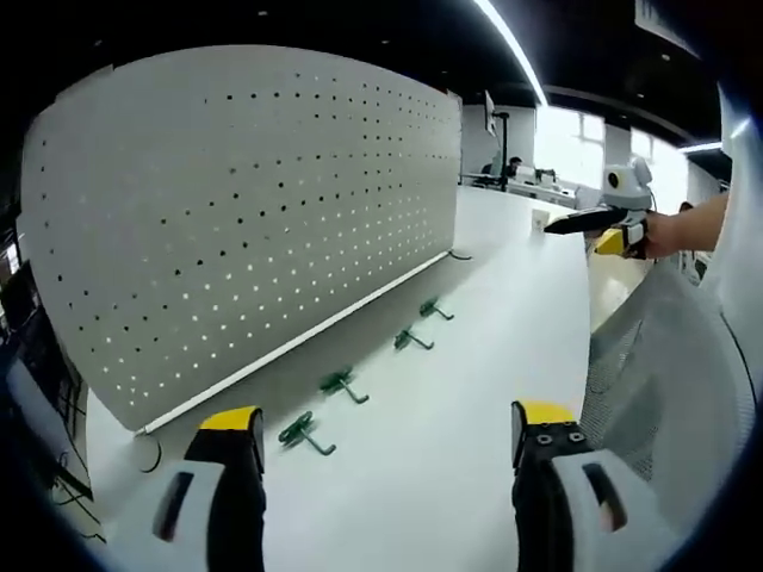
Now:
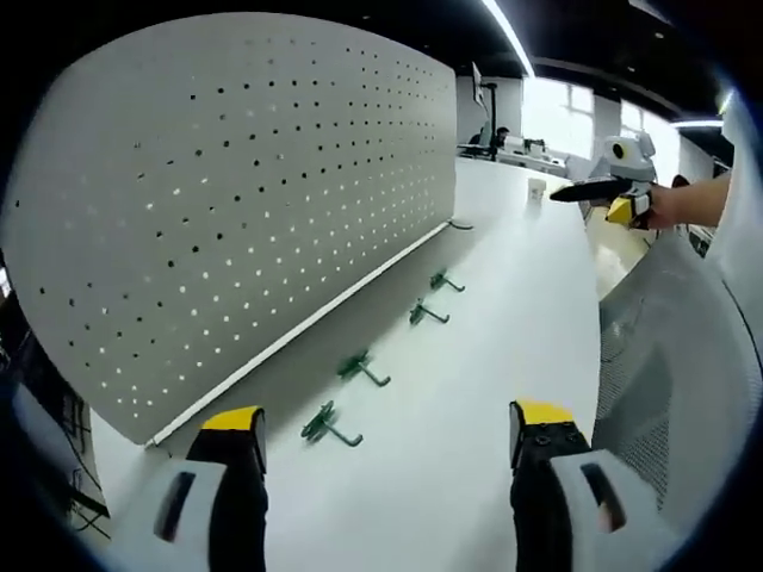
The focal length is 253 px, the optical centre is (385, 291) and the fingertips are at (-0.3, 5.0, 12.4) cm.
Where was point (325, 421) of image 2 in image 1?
[302, 429]
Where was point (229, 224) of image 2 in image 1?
[231, 243]
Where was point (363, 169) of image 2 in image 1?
[361, 199]
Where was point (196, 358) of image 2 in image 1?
[193, 359]
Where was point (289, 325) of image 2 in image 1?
[280, 340]
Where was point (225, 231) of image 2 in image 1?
[228, 249]
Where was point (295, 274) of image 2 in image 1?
[290, 293]
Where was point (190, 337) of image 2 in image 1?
[189, 340]
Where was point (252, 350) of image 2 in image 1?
[244, 360]
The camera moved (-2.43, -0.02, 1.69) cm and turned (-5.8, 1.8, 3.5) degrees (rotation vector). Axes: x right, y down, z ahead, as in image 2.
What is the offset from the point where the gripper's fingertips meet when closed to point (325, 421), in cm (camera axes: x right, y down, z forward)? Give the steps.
In image 1: (302, 429)
Lens distortion: too large to triangulate
Estimated depth ≈ 20.3 cm
Right of the camera ≈ -5.4 cm
Down from the camera ≈ 11.7 cm
From the fingertips = (right, down, depth) - fingertips = (-5.4, 11.7, 20.3) - (-0.3, 5.0, 12.4) = (-5.1, 6.7, 7.9) cm
If I closed now, would that point be between the fingertips? no
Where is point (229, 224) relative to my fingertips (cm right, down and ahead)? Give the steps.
In image 1: (231, 243)
Lens distortion: too large to triangulate
Estimated depth ≈ 18.7 cm
Right of the camera ≈ -13.8 cm
Down from the camera ≈ -5.9 cm
From the fingertips = (right, down, depth) - fingertips = (-13.8, -5.9, 18.7) - (-0.3, 5.0, 12.4) = (-13.5, -10.9, 6.3) cm
If I closed now, would that point be between the fingertips? no
